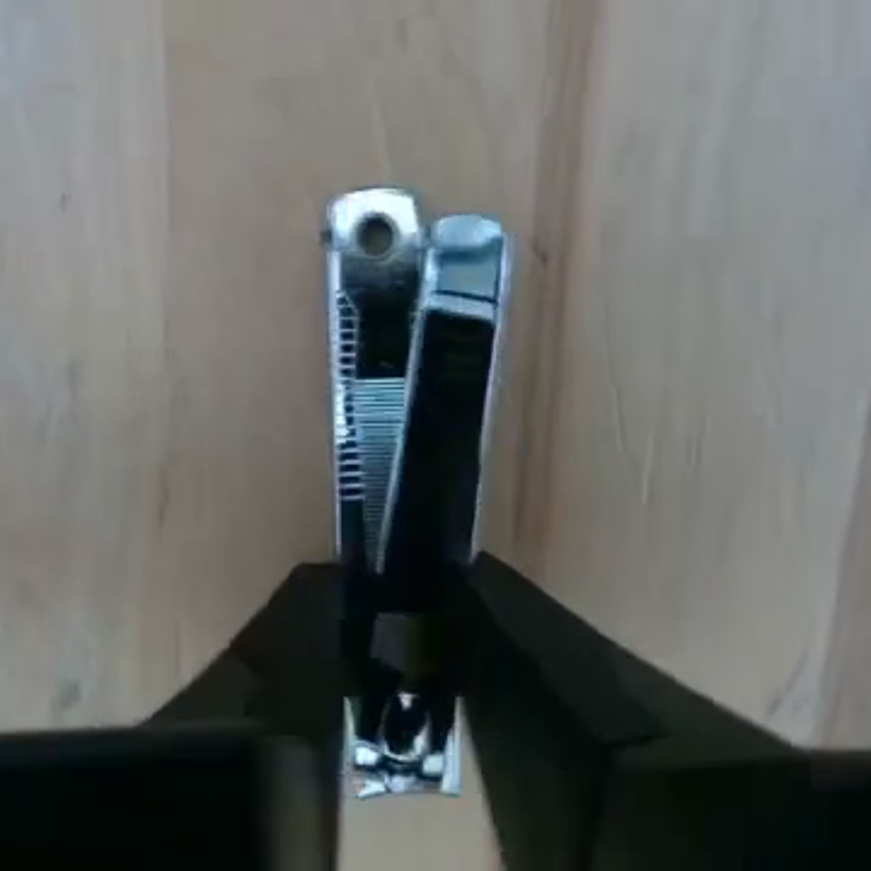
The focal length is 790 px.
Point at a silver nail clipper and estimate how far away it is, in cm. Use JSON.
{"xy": [414, 274], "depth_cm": 9.5}
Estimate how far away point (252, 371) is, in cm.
10.0
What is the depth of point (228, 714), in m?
0.062
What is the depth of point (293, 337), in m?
0.099
